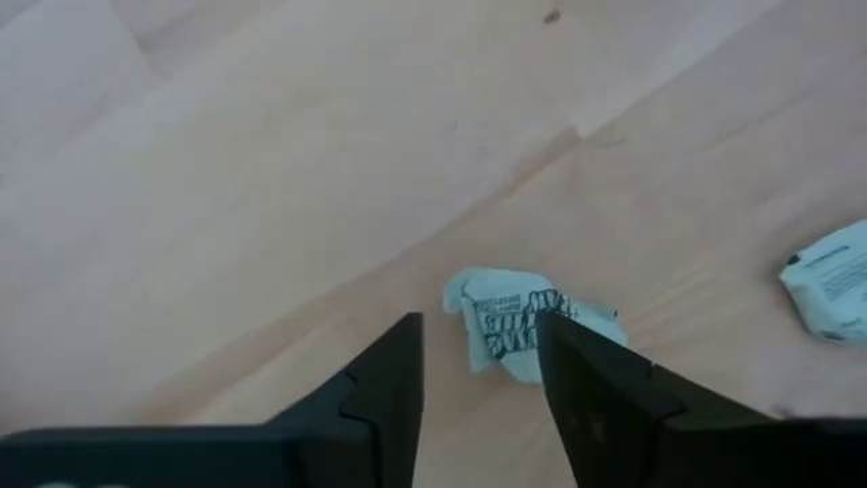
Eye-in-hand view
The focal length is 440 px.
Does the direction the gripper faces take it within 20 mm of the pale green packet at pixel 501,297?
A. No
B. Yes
B
